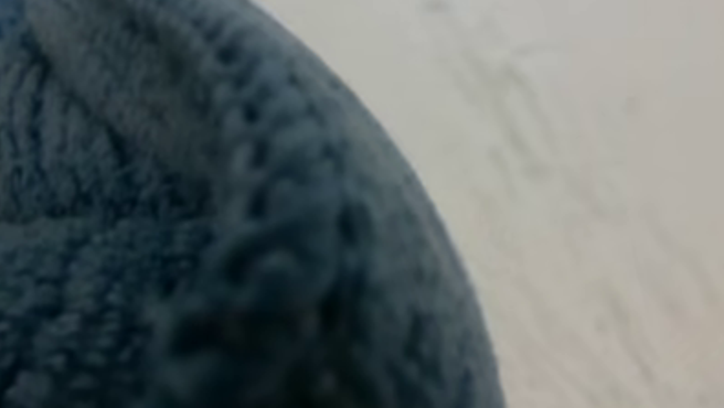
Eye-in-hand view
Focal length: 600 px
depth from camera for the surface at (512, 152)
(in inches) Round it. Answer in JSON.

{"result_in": 9}

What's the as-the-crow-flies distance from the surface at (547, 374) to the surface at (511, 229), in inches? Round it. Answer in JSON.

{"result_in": 4}

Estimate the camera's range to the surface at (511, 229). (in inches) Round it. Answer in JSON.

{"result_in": 10}

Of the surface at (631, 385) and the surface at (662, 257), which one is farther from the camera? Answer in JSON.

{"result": "surface at (631, 385)"}

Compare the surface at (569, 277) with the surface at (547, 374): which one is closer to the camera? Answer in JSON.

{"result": "surface at (569, 277)"}

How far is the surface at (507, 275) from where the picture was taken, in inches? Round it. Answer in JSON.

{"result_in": 10}

